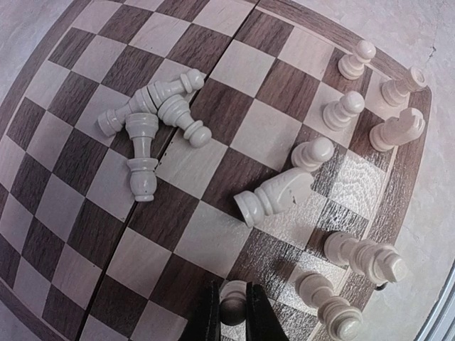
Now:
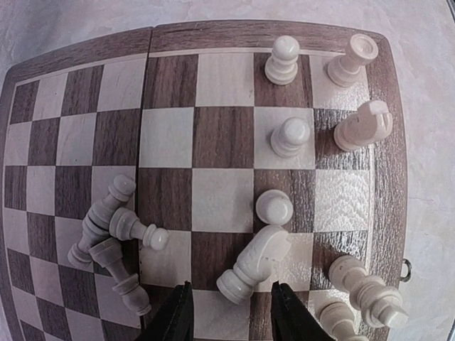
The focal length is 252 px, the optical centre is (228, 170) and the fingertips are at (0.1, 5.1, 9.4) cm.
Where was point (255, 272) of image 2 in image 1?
[276, 199]
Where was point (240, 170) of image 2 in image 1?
[291, 119]
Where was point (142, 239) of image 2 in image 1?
[185, 130]
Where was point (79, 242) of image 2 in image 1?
[118, 108]
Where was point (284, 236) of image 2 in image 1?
[310, 181]
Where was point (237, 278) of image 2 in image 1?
[257, 198]
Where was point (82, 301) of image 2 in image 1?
[76, 172]
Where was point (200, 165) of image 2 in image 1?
[262, 100]
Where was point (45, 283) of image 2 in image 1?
[46, 142]
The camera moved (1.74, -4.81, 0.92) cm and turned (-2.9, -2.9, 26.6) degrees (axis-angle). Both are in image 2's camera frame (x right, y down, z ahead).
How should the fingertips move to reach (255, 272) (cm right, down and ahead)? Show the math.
Match in image 1: (276, 199)
Lens distortion: small
With the camera's turn undone = (276, 199) rotated by (2.9, 2.9, -26.6) degrees = (294, 159)
Parallax in y = 159 − 272 = -113 px
Pixels from centre = 159 − 170 = -11 px
Depth = (focal length × move down − pixels from centre × move ahead) / parallax = (252 × (-4.81) − (-11) × 0.92) / (-113) = (-1212.12 − (-10.12)) / (-113) = -1202 / (-113) = 10.6 cm
Right of the camera ≈ 1.2 cm
Down from the camera ≈ 4.5 cm
Offset = (right, down, depth) − fingertips = (1.2, 4.5, 10.6) − (0.1, 5.1, 9.4) = (1.1, -0.6, 1.2) cm
Between the fingers? maybe
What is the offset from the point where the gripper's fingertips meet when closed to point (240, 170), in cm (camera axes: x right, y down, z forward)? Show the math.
Match in image 1: (291, 119)
Lens distortion: small
With the camera's turn undone = (291, 119) rotated by (2.9, 2.9, -26.6) degrees = (272, 79)
Parallax in y = 79 − 170 = -91 px
Pixels from centre = 79 − 170 = -91 px
Depth = (focal length × move down − pixels from centre × move ahead) / parallax = (252 × (-4.81) − (-91) × 0.92) / (-91) = (-1212.12 − (-83.72)) / (-91) = -1128.4 / (-91) = 12.4 cm
Right of the camera = (x − centre x) × depth / focal length = (240 − 228) × 12.4 / 252 = 0.6 cm
Down from the camera = (y − centre y) × depth / focal length = (170 − 170) × 12.4 / 252 = 0.0 cm
Offset = (right, down, depth) − fingertips = (0.6, 0.0, 12.4) − (0.1, 5.1, 9.4) = (0.5, -5.1, 3.0) cm
Between the fingers? no
